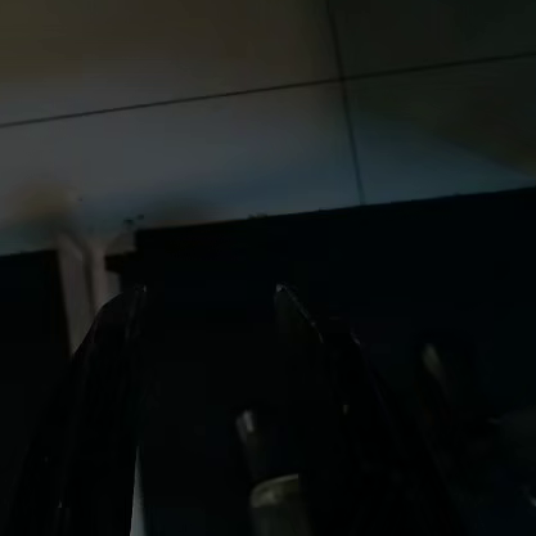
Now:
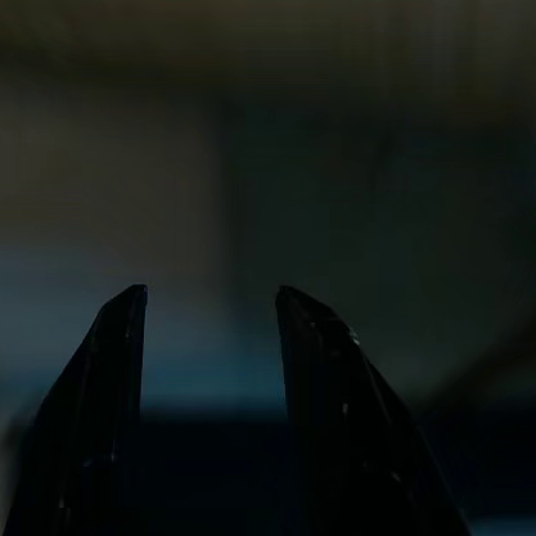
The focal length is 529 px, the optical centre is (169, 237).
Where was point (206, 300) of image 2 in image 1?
[303, 104]
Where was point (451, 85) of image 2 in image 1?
out of view
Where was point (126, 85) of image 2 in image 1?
out of view
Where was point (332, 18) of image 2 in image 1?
out of view
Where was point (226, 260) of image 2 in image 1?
[324, 54]
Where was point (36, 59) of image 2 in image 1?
out of view
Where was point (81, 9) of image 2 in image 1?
out of view
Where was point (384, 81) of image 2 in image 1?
out of view
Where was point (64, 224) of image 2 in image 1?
[133, 43]
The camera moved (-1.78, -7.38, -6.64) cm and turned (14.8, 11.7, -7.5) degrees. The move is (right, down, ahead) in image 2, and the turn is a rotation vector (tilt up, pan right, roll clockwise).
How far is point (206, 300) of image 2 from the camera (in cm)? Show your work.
Same point in image 1: (303, 104)
Lens distortion: small
With the camera's turn undone = (303, 104) rotated by (-14.8, -11.7, 7.5) degrees = (196, 256)
Disparity in y = 256 − 300 = -44 px
Pixels from centre = 256 − 237 = 19 px
Depth = (focal length × move down − pixels from centre × move ahead) ÷ disparity = (529 × (-7.38) − 19 × (-6.64)) ÷ (-44) = (-3904.02 − (-126.16)) ÷ (-44) = -3777.86 ÷ (-44) = 85.9 cm
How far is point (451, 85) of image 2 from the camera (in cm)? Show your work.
Same point in image 1: out of view, so can't triangulate
Depth ≈ 99.4 cm
